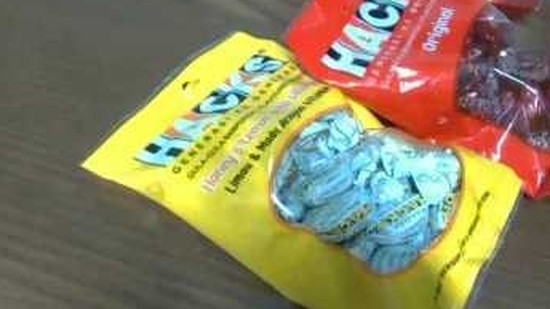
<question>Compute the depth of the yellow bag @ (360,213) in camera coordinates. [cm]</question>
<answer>18.8 centimetres</answer>
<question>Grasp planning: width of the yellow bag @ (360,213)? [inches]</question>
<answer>3.2 inches</answer>
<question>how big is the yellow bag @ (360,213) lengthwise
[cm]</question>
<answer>16.0 centimetres</answer>
